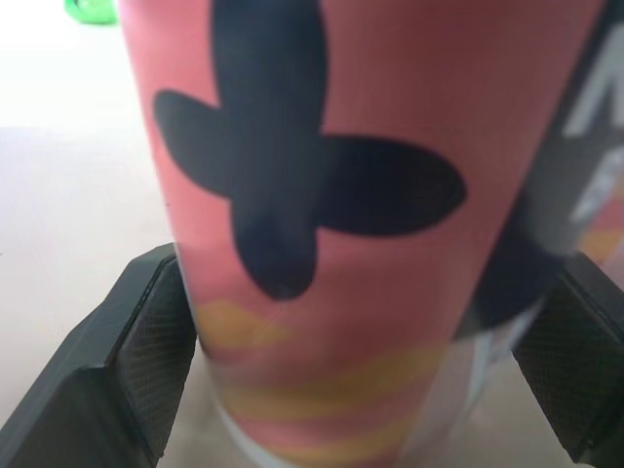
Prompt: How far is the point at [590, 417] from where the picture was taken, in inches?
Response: 2.4in.

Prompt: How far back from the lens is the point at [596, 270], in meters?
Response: 0.066m.

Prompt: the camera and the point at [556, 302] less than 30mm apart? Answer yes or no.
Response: No.

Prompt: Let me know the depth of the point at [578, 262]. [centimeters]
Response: 6.7cm.

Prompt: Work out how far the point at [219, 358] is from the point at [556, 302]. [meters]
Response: 0.059m.

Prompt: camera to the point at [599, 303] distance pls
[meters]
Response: 0.060m.

